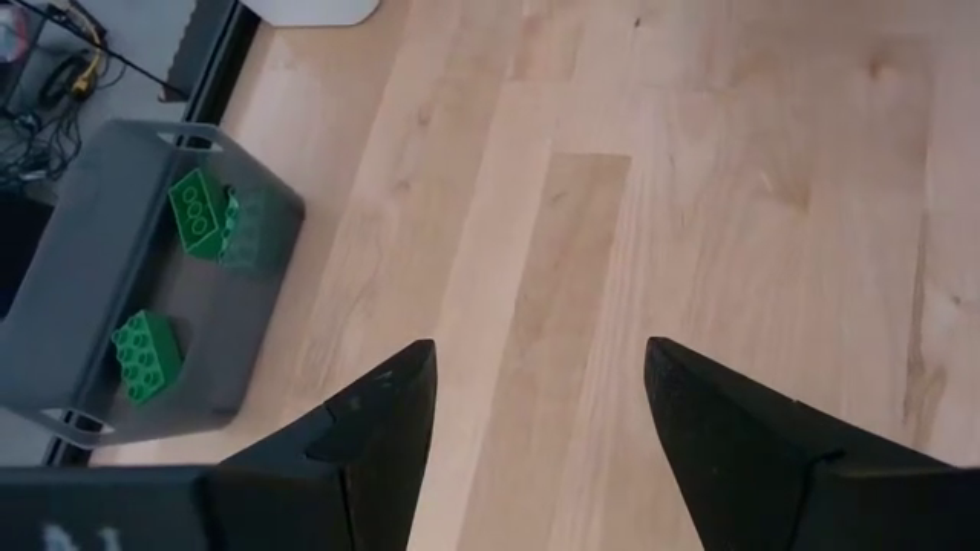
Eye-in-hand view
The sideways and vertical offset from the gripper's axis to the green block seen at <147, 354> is 25 cm to the left and 11 cm down.
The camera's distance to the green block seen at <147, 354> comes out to 34 cm.
